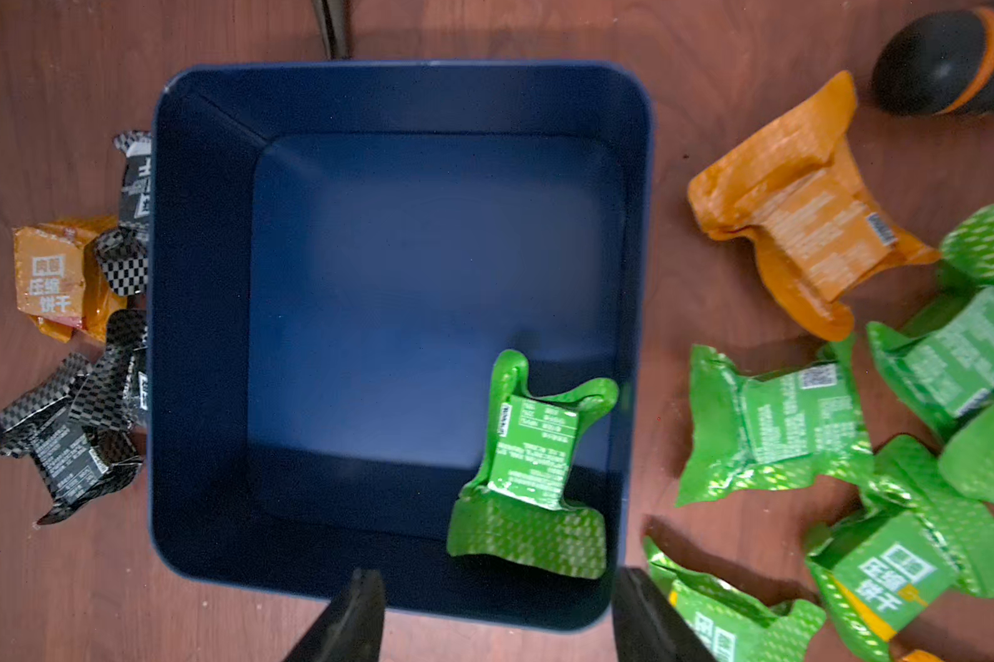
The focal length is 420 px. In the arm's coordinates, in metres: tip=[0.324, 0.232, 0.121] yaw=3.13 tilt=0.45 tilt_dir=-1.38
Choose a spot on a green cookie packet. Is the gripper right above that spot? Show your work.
Green cookie packet: at (777, 428)
Spot straight below the gripper: (528, 479)
Offset right in the image ≈ 0.104 m
Offset up in the image ≈ 0.023 m
Image right, in the arm's axes = (cos(yaw), sin(yaw)) = (cos(3.13), sin(3.13)) = (-1.000, 0.012)
Image up, in the arm's axes = (-sin(yaw), cos(yaw)) = (-0.012, -1.000)
Move = offset right × image right + offset up × image up = 0.104 × (-1.000, 0.012) + 0.023 × (-0.012, -1.000) = (-0.104, -0.022) m
Target = tip + move = (0.324, 0.232) + (-0.104, -0.022) = (0.220, 0.210) m
Length of the move = √((-0.104)² + (-0.022)²) = 0.106 m
Lined up (within 0.02 m)? 0.106 ≥ 0.02, so no
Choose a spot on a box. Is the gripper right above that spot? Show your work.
Box: at (402, 214)
Spot straight below the gripper: (528, 479)
Offset right in the image ≈ -0.063 m
Offset up in the image ≈ 0.115 m
Image right, in the arm's axes = (cos(yaw), sin(yaw)) = (cos(3.13), sin(3.13)) = (-1.000, 0.012)
Image up, in the arm's axes = (-sin(yaw), cos(yaw)) = (-0.012, -1.000)
Move = offset right × image right + offset up × image up = -0.063 × (-1.000, 0.012) + 0.115 × (-0.012, -1.000) = (0.062, -0.116) m
Target = tip + move = (0.324, 0.232) + (0.062, -0.116) = (0.386, 0.116) m
Length of the move = √(0.062² + (-0.116)²) = 0.132 m
Lined up (within 0.02 m)? 0.132 ≥ 0.02, so no
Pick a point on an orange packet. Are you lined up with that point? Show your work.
Orange packet: at (785, 194)
Spot straight below the gripper: (528, 479)
Offset right in the image ≈ 0.106 m
Offset up in the image ≈ 0.113 m
Image right, in the arm's axes = (cos(yaw), sin(yaw)) = (cos(3.13), sin(3.13)) = (-1.000, 0.012)
Image up, in the arm's axes = (-sin(yaw), cos(yaw)) = (-0.012, -1.000)
Move = offset right × image right + offset up × image up = 0.106 × (-1.000, 0.012) + 0.113 × (-0.012, -1.000) = (-0.107, -0.112) m
Target = tip + move = (0.324, 0.232) + (-0.107, -0.112) = (0.217, 0.120) m
Length of the move = √((-0.107)² + (-0.112)²) = 0.155 m
Lined up (within 0.02 m)? 0.155 ≥ 0.02, so no
